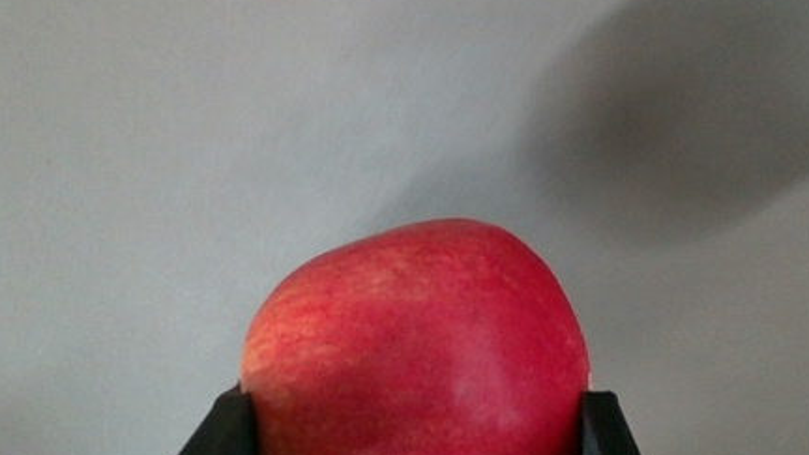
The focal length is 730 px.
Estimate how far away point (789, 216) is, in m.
0.230
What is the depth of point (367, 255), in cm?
15.7
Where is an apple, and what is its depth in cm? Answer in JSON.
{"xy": [416, 366], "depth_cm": 13.9}
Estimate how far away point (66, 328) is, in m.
0.376
